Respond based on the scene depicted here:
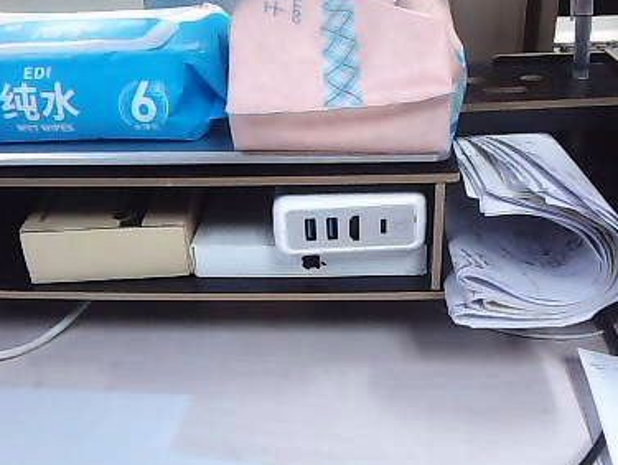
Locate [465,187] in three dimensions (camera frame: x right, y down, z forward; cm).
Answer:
(7.5, -2.1, 36.0)

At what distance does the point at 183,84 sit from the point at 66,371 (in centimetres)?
16.9

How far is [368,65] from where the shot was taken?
0.348 meters

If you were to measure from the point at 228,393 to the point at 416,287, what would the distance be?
4.44 inches

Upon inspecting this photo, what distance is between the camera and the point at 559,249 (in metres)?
0.369

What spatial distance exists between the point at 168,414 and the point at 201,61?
0.176m

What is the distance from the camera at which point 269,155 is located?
36.7 centimetres

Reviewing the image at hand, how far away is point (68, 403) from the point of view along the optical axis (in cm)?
38.2

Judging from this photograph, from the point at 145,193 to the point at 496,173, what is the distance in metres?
0.195

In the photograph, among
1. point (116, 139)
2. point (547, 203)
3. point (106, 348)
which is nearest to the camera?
point (547, 203)

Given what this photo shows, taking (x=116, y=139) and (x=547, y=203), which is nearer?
(x=547, y=203)

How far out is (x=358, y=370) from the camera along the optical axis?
39.8cm

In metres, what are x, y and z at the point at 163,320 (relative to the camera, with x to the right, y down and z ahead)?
(-0.088, 0.054, 0.451)

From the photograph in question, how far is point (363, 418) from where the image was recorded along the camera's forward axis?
14.26 inches

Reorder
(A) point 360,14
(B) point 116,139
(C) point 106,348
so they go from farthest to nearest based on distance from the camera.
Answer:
(C) point 106,348 → (B) point 116,139 → (A) point 360,14

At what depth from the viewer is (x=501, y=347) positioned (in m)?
0.414

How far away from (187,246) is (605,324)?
9.32 inches

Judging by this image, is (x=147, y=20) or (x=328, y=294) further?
(x=147, y=20)

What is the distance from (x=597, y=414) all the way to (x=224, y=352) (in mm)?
196

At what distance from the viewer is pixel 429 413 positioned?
364mm

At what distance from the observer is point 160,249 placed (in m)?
0.404

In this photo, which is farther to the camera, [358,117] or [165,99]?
[165,99]

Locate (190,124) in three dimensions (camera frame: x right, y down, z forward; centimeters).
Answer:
(-5.9, -5.4, 37.6)
